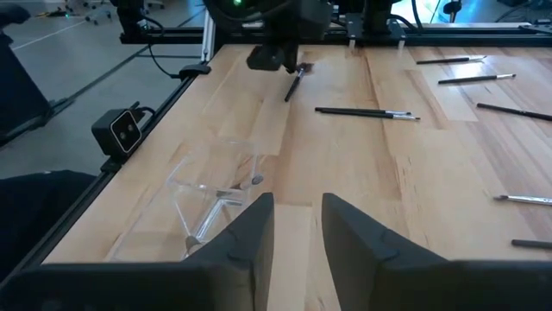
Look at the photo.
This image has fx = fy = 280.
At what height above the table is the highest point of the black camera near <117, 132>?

Approx. 5.4 centimetres

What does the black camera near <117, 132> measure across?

Approx. 5.3 centimetres

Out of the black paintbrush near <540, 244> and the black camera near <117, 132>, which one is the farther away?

The black camera

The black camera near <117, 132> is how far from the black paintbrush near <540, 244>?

Approx. 44.8 centimetres

